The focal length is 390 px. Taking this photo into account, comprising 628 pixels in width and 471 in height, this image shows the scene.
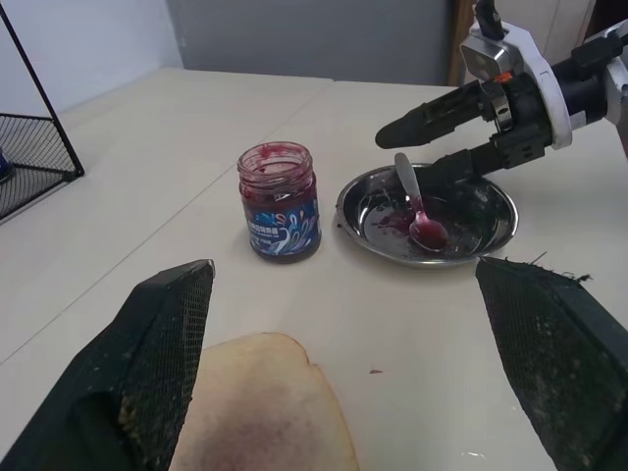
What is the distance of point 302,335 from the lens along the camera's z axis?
9.84 inches

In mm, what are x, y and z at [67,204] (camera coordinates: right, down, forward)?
(-258, -34, 400)

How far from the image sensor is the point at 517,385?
8.2 cm

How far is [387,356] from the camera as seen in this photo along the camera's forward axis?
0.232m

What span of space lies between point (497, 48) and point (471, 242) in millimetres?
143

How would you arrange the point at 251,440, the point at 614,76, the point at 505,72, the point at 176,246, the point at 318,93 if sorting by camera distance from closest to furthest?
the point at 251,440, the point at 614,76, the point at 505,72, the point at 176,246, the point at 318,93

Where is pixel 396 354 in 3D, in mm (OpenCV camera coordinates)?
(49, 71, 233)

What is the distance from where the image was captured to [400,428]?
19.9 cm

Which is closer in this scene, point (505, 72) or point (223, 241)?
point (505, 72)

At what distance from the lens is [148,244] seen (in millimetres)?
336

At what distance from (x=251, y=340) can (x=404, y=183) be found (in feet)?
0.580

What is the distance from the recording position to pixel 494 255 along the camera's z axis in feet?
0.955

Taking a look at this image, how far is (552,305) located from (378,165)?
35.0cm

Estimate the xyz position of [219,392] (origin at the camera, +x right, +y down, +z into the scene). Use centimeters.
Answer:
(-5.1, 8.4, 20.8)

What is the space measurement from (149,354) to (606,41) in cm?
29.8

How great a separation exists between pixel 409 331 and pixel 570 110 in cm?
17.7

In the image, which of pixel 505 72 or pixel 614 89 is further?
pixel 505 72

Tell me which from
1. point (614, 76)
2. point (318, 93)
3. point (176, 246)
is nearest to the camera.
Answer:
point (614, 76)

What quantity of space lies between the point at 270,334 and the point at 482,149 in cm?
21.2

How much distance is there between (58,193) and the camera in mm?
417

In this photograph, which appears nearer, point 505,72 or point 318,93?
point 505,72

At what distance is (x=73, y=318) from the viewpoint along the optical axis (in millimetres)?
275

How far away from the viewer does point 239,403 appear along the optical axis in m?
0.202
